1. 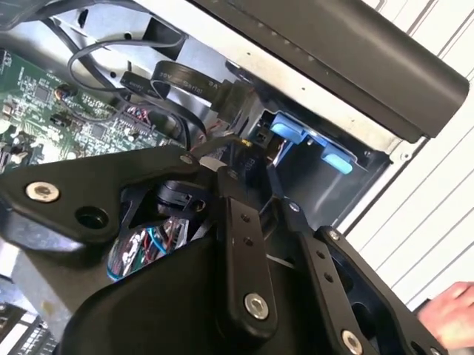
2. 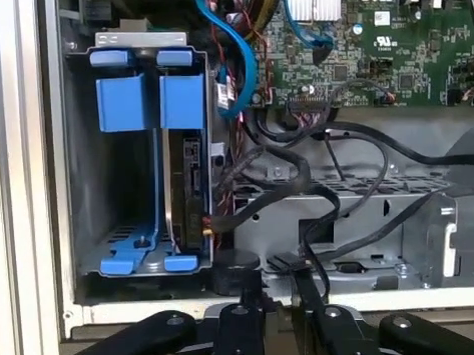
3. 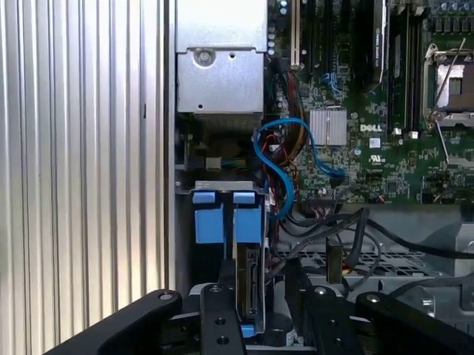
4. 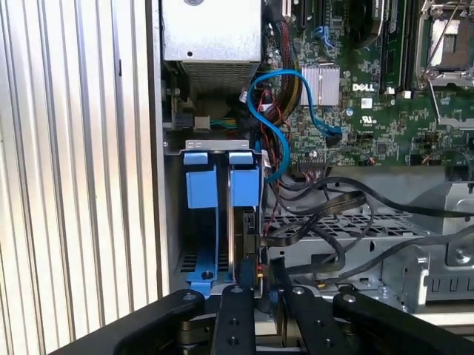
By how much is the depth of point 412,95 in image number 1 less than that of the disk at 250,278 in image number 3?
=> 3.9 inches
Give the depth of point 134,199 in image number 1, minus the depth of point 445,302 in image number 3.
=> -7.4 inches
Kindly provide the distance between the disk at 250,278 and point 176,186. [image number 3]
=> 3.6 inches
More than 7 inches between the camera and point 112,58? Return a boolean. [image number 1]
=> true
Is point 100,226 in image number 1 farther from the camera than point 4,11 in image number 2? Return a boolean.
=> false
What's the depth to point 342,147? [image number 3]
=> 13.9 inches
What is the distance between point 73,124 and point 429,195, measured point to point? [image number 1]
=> 15.2 inches
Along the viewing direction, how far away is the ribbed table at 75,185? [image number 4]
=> 13.6 inches
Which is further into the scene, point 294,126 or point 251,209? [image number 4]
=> point 294,126
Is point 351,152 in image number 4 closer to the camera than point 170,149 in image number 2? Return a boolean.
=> false
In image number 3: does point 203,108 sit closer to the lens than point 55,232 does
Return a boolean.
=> true
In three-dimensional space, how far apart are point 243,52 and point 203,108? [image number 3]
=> 1.9 inches
